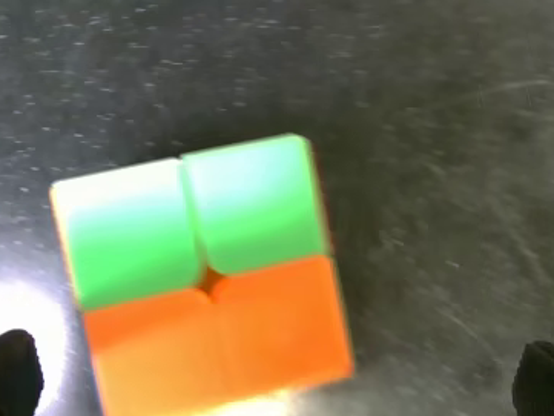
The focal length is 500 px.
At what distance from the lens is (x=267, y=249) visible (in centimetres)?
9.9

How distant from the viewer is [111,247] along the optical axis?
0.096m

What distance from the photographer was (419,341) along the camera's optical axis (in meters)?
0.160

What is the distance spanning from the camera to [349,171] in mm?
157

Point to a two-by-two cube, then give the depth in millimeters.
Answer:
[206, 280], 99 millimeters

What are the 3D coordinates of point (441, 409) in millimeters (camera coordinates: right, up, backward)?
(52, -64, -161)

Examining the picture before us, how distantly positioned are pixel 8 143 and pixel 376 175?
0.358 ft

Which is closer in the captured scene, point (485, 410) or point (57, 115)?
point (57, 115)

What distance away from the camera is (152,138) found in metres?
0.148

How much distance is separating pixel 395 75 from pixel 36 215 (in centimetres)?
11.6

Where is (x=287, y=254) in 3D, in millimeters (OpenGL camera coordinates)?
(2, -9, -100)

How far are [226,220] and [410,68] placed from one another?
94 mm

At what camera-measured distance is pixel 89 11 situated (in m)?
0.145

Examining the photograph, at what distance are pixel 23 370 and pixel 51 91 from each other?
3.29 inches

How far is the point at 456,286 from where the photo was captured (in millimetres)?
162

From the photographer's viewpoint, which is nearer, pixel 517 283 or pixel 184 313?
pixel 184 313

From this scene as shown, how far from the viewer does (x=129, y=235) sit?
0.316 feet

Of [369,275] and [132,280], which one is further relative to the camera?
[369,275]
